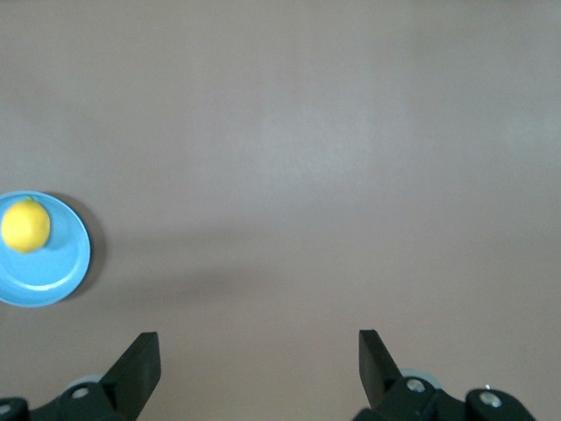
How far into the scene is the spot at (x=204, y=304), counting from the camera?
62.8cm
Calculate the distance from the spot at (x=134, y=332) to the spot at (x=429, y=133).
66.1cm
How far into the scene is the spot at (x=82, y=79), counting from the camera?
58.0cm
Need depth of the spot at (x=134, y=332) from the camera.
62.3cm
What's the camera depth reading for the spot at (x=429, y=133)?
63.3cm
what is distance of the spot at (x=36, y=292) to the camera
59.3cm
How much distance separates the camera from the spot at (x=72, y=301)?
61.0cm
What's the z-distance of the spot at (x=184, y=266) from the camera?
62.0cm
